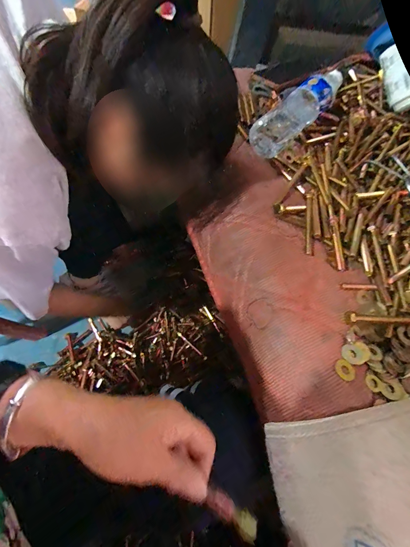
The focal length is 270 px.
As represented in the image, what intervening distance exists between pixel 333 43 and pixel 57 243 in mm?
810

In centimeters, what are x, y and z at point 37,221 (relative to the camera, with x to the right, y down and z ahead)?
(-19.7, -6.1, 31.5)

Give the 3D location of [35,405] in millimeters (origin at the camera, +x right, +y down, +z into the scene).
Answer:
(-130, 101, 207)

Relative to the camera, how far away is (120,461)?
20.0 cm

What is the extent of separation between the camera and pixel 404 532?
245mm

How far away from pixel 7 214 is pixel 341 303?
0.41 metres

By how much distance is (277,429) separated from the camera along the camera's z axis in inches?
11.86

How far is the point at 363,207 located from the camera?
454mm

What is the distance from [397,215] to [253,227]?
258 millimetres

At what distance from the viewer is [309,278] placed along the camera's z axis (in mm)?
367

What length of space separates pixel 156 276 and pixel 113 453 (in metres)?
0.64

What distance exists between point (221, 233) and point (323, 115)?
0.31m

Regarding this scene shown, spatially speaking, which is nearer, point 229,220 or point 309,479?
point 309,479

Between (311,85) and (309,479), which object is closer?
(309,479)

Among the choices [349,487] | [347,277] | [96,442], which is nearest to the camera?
[96,442]

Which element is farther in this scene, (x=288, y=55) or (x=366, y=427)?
(x=288, y=55)

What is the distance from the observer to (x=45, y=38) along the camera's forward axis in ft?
0.91

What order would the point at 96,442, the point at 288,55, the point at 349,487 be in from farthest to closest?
the point at 288,55 > the point at 349,487 > the point at 96,442

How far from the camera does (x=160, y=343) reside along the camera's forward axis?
2.467 feet

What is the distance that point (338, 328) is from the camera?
34.0 cm

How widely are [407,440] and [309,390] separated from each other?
4.12 inches

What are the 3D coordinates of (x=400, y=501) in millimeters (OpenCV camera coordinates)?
(185, 216, 255)

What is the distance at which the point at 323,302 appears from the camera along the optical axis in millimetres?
354
